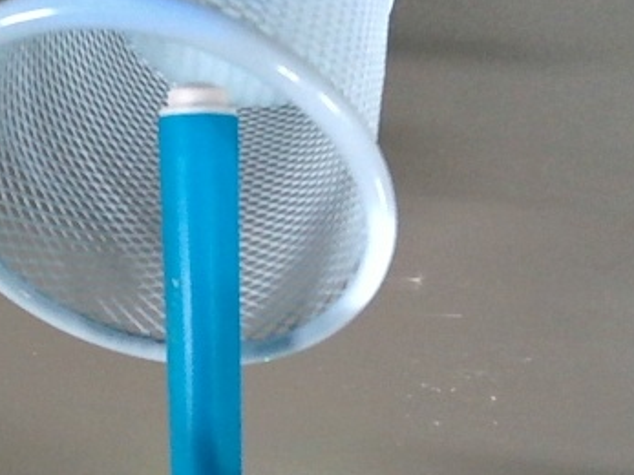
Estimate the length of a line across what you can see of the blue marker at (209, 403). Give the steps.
True span ≈ 1.5 cm
Opposite edges: (168, 405), (241, 403)
Span in pixels = √((241 − 168)² + (405 − 403)²) = 73 px
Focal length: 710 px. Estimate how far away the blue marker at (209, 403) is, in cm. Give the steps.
Distance = focal length × true span ÷ span in pixels = 710 × 1.5 ÷ 73 = 14.6 cm
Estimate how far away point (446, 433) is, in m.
0.353
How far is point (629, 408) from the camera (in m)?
0.313
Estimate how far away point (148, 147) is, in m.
0.190
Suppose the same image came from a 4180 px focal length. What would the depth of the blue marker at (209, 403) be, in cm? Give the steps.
Distance = focal length × true span ÷ span in pixels = 4180 × 1.5 ÷ 73 = 85.9 cm
